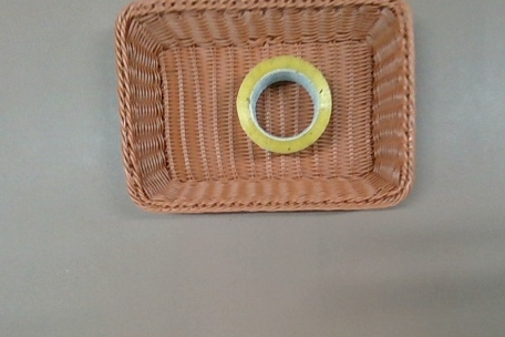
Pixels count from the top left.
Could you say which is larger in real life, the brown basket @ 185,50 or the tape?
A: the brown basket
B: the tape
A: the brown basket
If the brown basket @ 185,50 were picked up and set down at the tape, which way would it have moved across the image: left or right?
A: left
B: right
B: right
